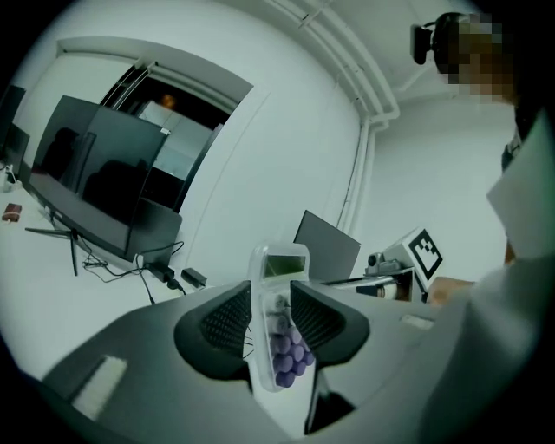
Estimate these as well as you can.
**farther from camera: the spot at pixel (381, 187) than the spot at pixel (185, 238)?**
Yes

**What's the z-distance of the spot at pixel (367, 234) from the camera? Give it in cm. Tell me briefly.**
Estimated at 107.9 centimetres.

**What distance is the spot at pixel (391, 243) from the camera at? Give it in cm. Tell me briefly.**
Roughly 89.3 centimetres.

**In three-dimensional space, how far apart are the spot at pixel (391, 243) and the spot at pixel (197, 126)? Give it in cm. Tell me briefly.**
I get 169.8 centimetres.

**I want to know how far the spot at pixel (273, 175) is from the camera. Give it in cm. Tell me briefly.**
The camera is 70.7 centimetres from the spot at pixel (273, 175).

